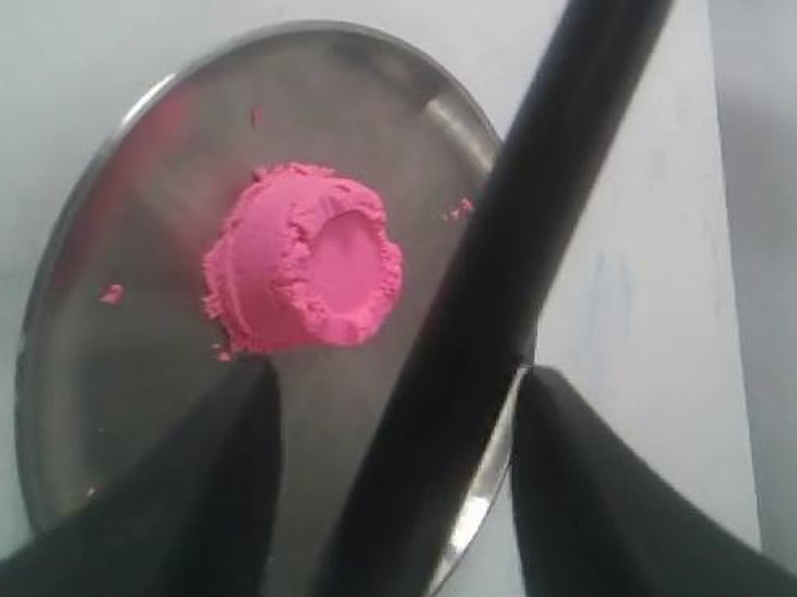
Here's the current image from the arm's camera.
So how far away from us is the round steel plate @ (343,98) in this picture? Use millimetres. 359 mm
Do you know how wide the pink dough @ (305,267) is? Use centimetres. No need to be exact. 8 cm
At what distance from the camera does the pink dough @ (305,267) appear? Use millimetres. 298 mm
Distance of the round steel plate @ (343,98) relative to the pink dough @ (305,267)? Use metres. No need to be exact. 0.10 m
